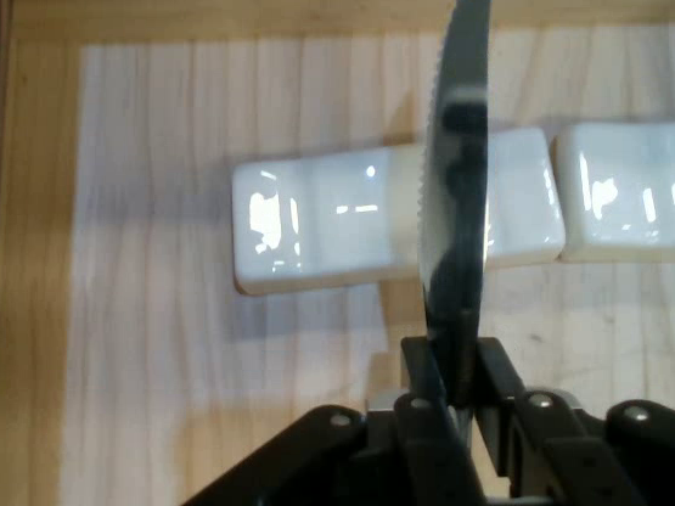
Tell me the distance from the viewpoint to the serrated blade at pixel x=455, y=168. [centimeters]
approx. 15.5 cm
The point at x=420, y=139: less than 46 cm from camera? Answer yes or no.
yes
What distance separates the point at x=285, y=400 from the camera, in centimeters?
approx. 26.3 cm
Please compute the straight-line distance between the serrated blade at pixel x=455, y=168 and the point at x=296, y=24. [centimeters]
approx. 14.5 cm
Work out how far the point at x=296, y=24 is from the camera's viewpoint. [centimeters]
approx. 27.6 cm
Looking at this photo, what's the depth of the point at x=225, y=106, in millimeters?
approx. 283 mm
